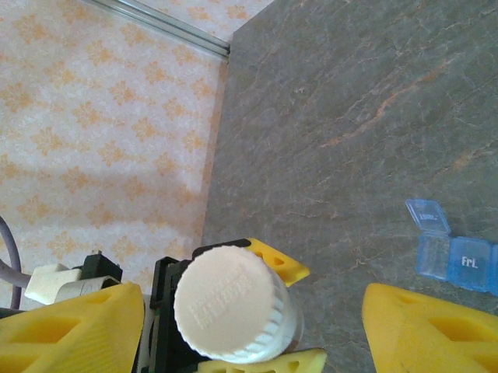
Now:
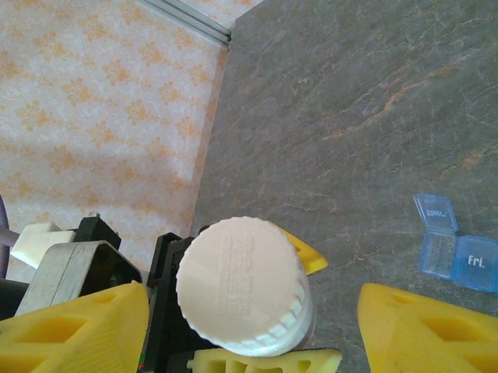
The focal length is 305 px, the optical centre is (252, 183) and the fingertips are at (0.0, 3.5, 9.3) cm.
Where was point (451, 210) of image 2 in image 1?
[442, 214]
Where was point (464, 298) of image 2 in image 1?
[463, 298]
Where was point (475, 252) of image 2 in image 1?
[468, 253]
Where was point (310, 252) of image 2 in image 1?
[295, 264]
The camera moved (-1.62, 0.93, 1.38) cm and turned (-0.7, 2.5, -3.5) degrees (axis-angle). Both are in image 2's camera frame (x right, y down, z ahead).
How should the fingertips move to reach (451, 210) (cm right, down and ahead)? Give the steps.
In image 1: (442, 214)
Lens distortion: small
With the camera's turn undone = (442, 214) rotated by (0.7, -2.5, 3.5) degrees = (422, 220)
Disparity in x = 422 - 451 = -29 px
Pixels from centre = 422 - 252 = 170 px
Depth = (focal length * move right - pixels from centre * move ahead) / disparity = (305 * (-1.62) - 170 * 1.38) / (-29) = (-494.1 - 234.6) / (-29) = -728.7 / (-29) = 25.1 cm
Right of the camera ≈ 16.6 cm
Down from the camera ≈ 2.3 cm
Offset = (right, down, depth) - fingertips = (16.6, 2.3, 25.1) - (0.0, 3.5, 9.3) = (16.6, -1.2, 15.8) cm
Is that point where the fingertips would close? no
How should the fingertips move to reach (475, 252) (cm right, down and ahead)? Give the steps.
In image 1: (468, 253)
Lens distortion: small
With the camera's turn undone = (468, 253) rotated by (0.7, -2.5, 3.5) degrees = (444, 259)
Disparity in x = 444 - 475 = -31 px
Pixels from centre = 444 - 252 = 192 px
Depth = (focal length * move right - pixels from centre * move ahead) / disparity = (305 * (-1.62) - 192 * 1.38) / (-31) = (-494.1 - 264.96) / (-31) = -759.06 / (-31) = 24.5 cm
Right of the camera ≈ 18.2 cm
Down from the camera ≈ 5.6 cm
Offset = (right, down, depth) - fingertips = (18.2, 5.6, 24.5) - (0.0, 3.5, 9.3) = (18.2, 2.1, 15.2) cm
Is that point where the fingertips would close? no
